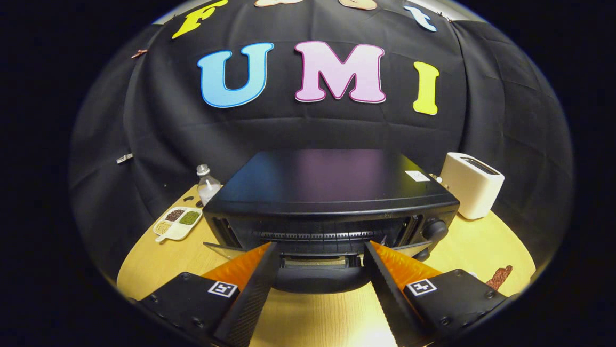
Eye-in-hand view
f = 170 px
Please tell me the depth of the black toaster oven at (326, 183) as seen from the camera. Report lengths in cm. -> 22.6 centimetres
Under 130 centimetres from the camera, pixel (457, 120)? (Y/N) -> Y
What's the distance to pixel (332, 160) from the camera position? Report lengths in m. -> 0.299 metres
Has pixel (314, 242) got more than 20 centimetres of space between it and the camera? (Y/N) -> Y
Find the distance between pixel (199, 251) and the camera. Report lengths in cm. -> 30.8 centimetres
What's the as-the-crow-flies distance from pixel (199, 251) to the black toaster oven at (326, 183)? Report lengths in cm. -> 34.8 centimetres
